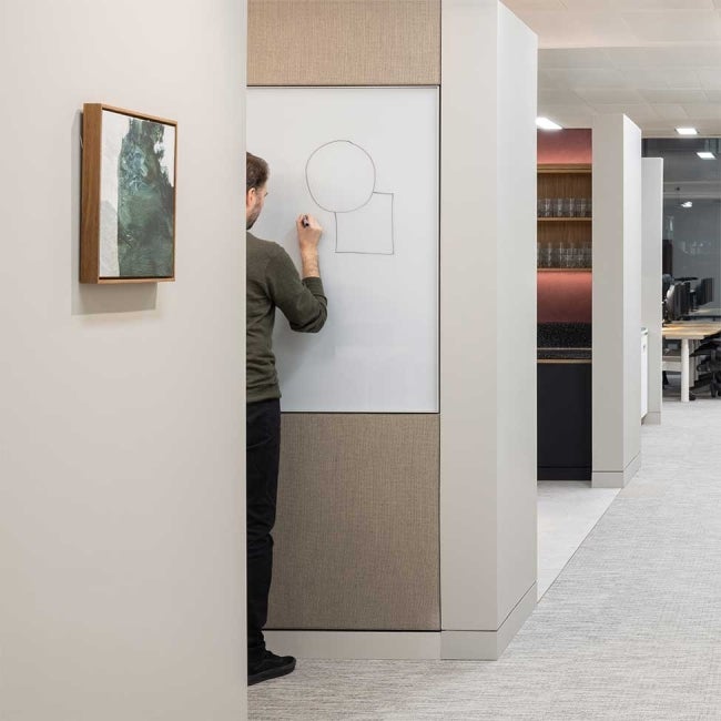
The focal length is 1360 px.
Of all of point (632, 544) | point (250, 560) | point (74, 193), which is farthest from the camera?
point (632, 544)

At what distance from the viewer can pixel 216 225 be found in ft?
10.5

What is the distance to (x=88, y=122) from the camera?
244cm

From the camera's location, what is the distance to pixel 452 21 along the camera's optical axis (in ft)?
16.3

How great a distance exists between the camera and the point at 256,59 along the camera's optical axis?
199 inches

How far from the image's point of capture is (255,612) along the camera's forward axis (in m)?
4.83

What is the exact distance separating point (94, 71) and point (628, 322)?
778 cm

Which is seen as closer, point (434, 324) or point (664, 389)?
point (434, 324)

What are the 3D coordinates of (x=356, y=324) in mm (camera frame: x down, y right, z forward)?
(-136, -15, 5133)

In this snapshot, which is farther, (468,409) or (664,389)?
(664,389)

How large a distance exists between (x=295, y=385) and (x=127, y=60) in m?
2.58

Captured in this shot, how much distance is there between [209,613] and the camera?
3182 mm

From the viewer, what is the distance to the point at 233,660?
134 inches

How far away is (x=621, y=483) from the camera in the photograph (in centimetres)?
970

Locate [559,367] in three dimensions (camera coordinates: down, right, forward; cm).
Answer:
(5, 145, 990)

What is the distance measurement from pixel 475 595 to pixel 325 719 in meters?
0.93

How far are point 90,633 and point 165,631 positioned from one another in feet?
1.27

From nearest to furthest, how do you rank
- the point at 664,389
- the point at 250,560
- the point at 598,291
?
the point at 250,560
the point at 598,291
the point at 664,389

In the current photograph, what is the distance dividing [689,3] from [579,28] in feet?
3.36

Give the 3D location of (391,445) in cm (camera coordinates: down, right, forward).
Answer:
(32, 11, 509)

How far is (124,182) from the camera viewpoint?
2.56m

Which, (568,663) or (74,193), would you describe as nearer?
(74,193)

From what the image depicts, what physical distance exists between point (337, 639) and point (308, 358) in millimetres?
1065
